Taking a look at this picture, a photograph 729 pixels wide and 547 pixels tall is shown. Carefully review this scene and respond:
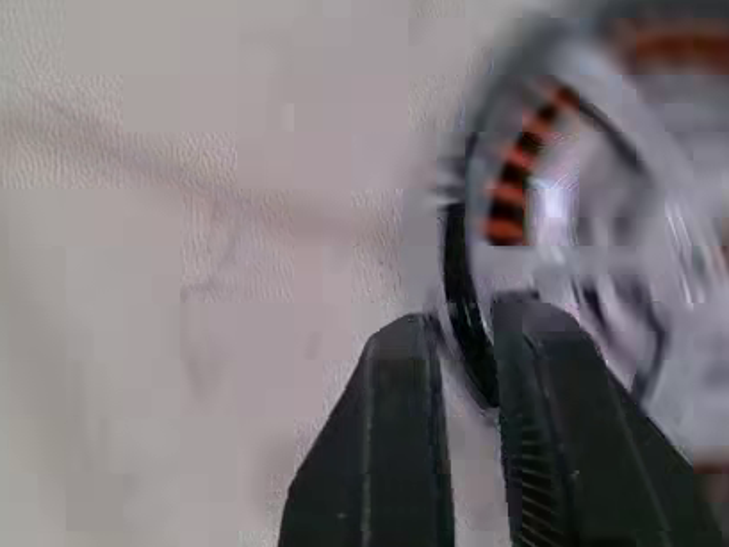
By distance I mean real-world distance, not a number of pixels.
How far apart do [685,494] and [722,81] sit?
0.291ft

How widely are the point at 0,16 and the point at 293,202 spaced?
6.4 cm

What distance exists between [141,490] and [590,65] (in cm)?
11.1

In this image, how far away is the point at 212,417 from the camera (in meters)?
0.131

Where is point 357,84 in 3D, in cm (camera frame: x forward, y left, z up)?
(13.9, 0.1, 3.7)

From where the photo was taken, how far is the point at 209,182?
0.135 m

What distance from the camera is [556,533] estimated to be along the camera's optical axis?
6.1cm

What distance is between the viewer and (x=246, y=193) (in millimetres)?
136

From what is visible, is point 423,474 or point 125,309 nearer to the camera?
point 423,474

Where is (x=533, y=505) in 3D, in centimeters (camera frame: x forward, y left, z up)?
(6.9, -1.7, -2.3)

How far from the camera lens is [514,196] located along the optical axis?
0.123 meters

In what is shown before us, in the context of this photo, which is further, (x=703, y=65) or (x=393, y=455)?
(x=703, y=65)

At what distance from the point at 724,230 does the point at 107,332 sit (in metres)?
0.111

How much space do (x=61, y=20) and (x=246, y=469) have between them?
9.1cm

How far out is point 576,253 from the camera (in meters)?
0.120

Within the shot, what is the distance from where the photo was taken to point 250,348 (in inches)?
5.23

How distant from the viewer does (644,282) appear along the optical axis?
0.118 m

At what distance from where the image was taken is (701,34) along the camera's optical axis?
0.122 meters

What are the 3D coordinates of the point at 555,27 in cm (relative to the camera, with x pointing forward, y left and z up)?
(14.0, -3.8, 4.9)

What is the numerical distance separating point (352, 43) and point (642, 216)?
2.57 inches
